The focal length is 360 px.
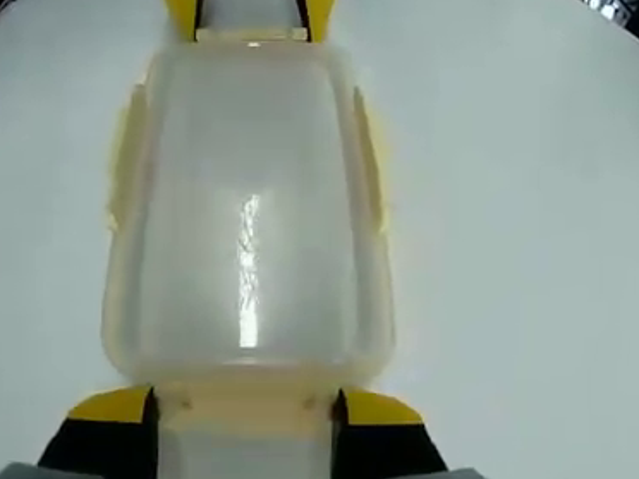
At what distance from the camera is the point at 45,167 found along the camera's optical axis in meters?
0.14

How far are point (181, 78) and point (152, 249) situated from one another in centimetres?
9.4

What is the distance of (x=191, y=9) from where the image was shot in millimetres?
155

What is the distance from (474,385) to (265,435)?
9.3cm

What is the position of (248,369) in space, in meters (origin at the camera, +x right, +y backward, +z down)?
(-0.024, -0.125, 0.048)

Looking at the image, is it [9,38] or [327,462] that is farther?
[9,38]

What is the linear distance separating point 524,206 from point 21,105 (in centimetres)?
30.3

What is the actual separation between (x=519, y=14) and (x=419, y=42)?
0.579 ft

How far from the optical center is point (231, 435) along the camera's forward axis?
119mm

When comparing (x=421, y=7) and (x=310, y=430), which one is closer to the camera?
(x=310, y=430)

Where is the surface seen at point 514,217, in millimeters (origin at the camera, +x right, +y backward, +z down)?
(108, -179, -10)

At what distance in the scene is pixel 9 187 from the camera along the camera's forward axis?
13.5cm

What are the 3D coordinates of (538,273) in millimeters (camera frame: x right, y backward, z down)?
(120, -170, 20)

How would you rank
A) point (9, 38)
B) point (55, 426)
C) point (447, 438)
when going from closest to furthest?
point (55, 426), point (447, 438), point (9, 38)

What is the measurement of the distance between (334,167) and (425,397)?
108mm

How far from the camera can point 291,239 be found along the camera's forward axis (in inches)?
5.72

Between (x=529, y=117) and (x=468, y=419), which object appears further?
(x=529, y=117)

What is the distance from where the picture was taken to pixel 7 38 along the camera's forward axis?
6.71 inches

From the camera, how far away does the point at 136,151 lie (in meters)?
0.14

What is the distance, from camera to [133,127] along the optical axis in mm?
149

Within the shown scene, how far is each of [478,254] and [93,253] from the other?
0.18 meters

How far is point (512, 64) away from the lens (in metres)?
0.23

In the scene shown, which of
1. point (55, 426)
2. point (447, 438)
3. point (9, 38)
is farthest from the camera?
point (9, 38)
